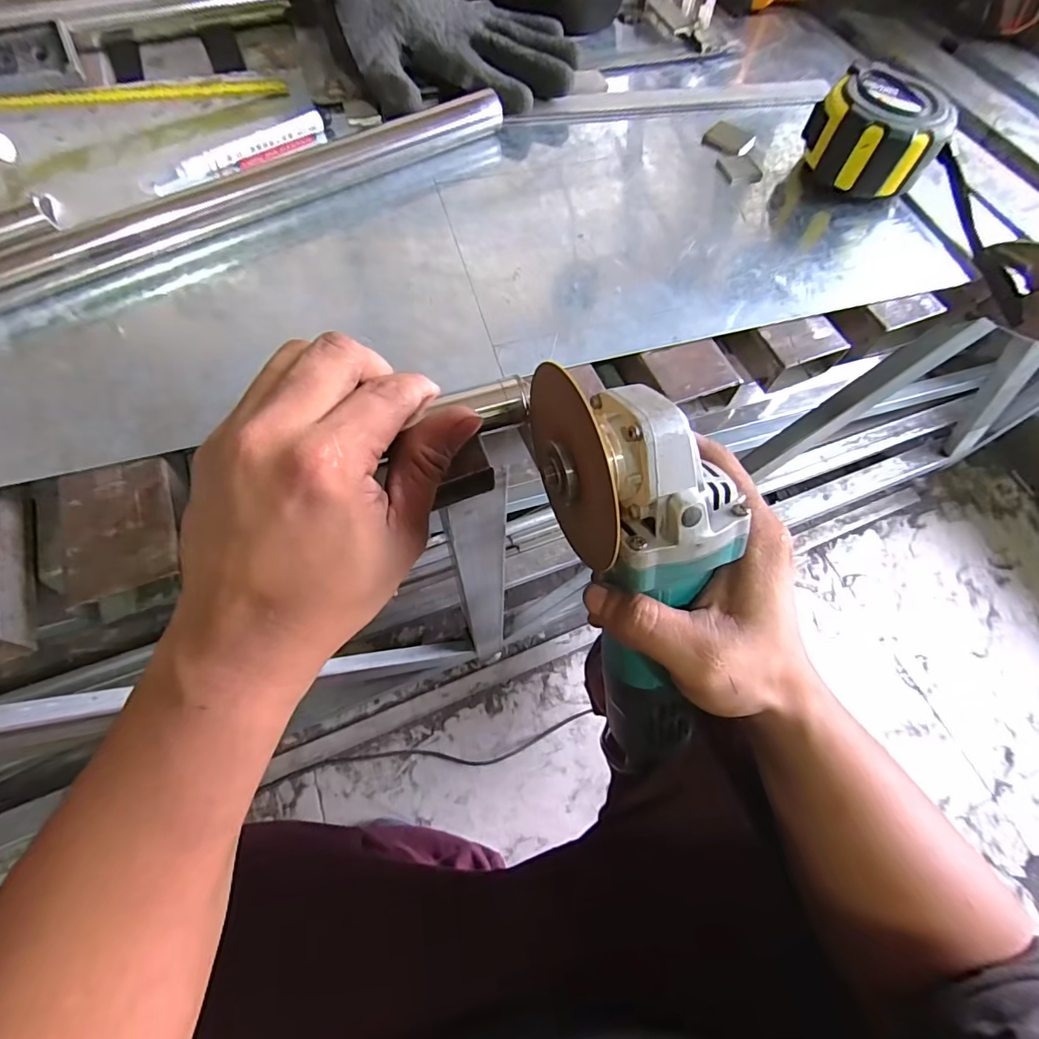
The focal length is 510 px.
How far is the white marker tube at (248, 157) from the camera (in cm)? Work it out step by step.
Endpoints: (150, 187), (324, 123)
Physical size ≈ 12.6 cm
Size in the image = √((324 − 150)² + (187 − 123)²) = 185 px
Depth = focal length × physical size ÷ size in the image = 510 × 12.6 ÷ 185 = 34.7 cm
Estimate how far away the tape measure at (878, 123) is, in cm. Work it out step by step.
Endpoints: (918, 79), (825, 188)
Physical size ≈ 9.9 cm
Size in the image = √((918 − 825)² + (188 − 79)²) = 143 px
Depth = focal length × physical size ÷ size in the image = 510 × 9.9 ÷ 143 = 35.3 cm
